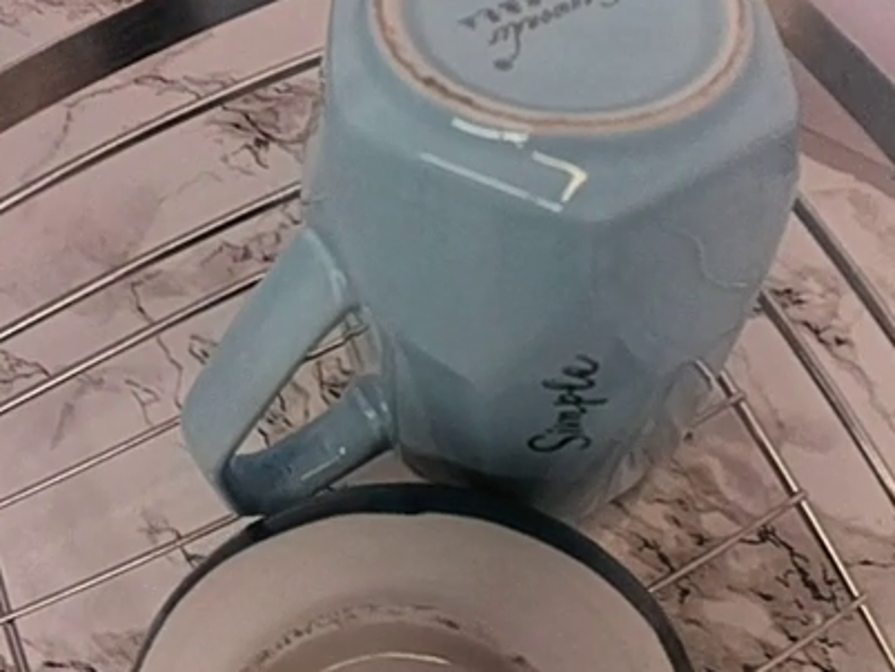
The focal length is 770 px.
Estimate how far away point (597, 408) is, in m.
0.11
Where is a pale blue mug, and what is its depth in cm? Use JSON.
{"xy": [553, 154], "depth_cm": 8.0}
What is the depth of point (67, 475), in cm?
20.9
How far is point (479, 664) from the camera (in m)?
0.10
